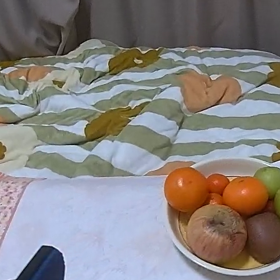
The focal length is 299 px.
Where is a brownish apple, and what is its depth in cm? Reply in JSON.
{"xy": [217, 232], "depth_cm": 32.1}
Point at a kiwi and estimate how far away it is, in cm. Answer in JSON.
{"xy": [265, 236], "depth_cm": 34.5}
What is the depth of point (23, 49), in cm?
128.5
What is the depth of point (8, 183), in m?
0.479
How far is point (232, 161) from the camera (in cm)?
46.0
